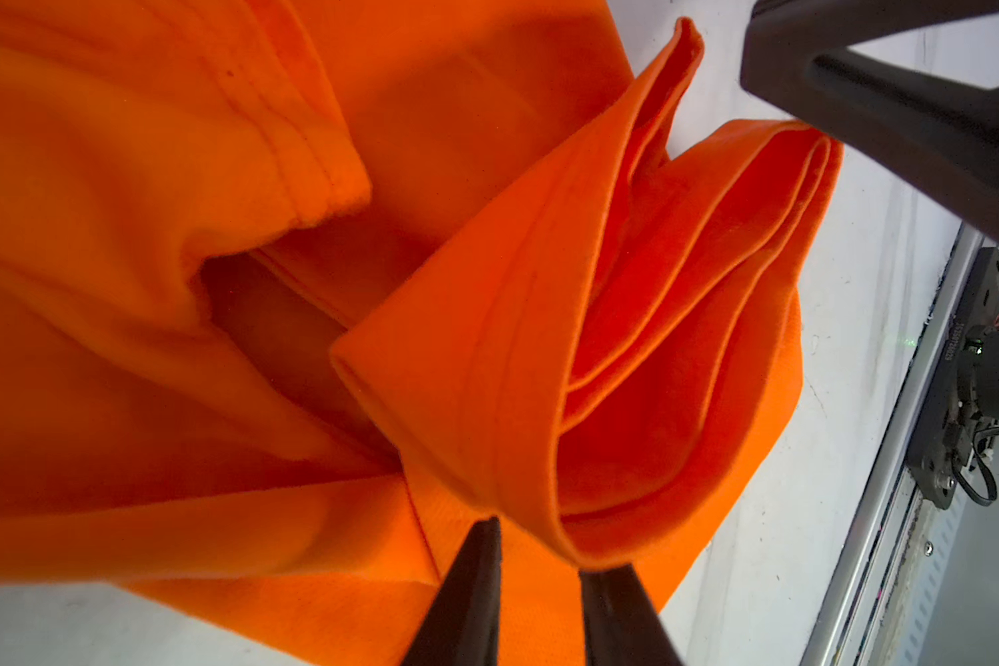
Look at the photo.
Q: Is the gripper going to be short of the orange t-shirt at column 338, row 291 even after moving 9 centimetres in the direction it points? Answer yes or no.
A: no
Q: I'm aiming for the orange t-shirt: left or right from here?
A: To line up with the orange t-shirt, the gripper must shift left.
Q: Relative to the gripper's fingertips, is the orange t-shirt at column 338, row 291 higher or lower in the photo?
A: The orange t-shirt at column 338, row 291 is higher in the photo.
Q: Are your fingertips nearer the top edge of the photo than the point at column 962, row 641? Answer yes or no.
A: Yes.
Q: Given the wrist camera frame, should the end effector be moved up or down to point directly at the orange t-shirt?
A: In this camera frame, the fingers aim at the orange t-shirt once they move up.
